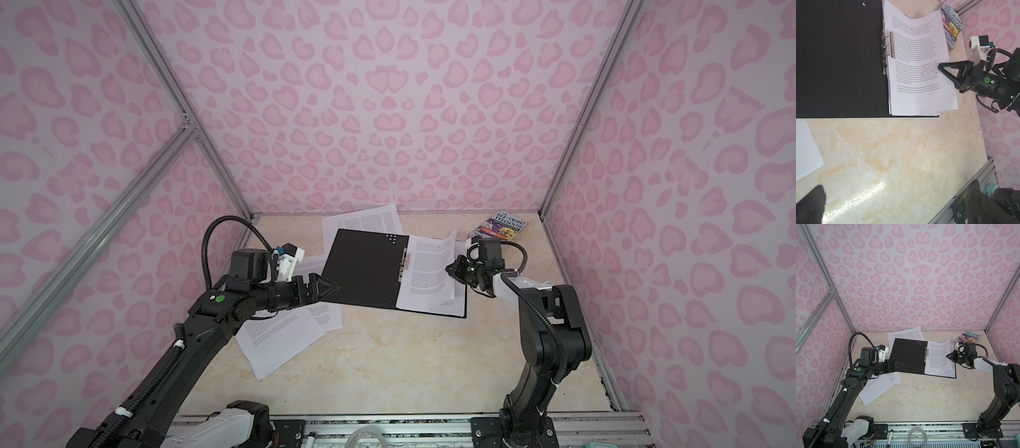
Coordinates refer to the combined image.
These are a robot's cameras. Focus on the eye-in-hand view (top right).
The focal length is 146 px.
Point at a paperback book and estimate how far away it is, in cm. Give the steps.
Location: (952, 28)
Endpoints: (948, 3), (956, 41)
Apparent span = sqrt((956 - 948)^2 + (41 - 3)^2) = 39 px
Physical span ≈ 17.1 cm
Depth = focal length * physical span / apparent span = 146 * 17.1 / 39 = 64.0 cm
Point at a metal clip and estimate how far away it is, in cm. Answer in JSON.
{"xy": [888, 45], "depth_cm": 37.9}
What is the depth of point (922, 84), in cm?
46.3
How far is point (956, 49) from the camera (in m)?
0.666
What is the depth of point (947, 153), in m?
0.501
